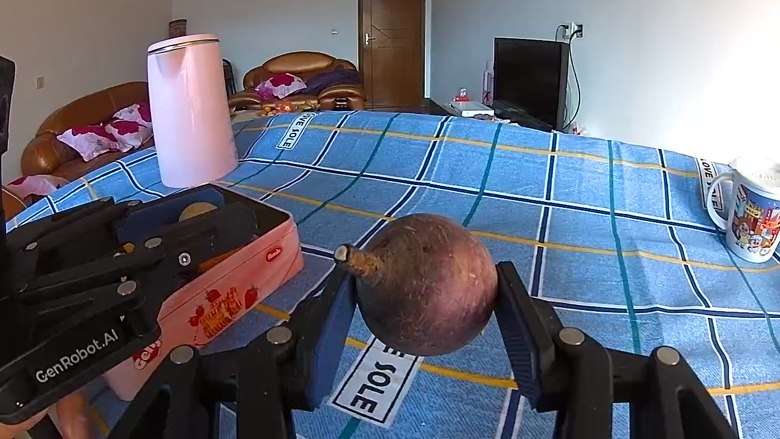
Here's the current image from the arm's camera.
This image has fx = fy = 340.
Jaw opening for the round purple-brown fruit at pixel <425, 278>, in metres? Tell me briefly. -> 0.043 m or so.
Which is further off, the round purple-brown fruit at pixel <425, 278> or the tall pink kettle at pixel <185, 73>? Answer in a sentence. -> It's the tall pink kettle.
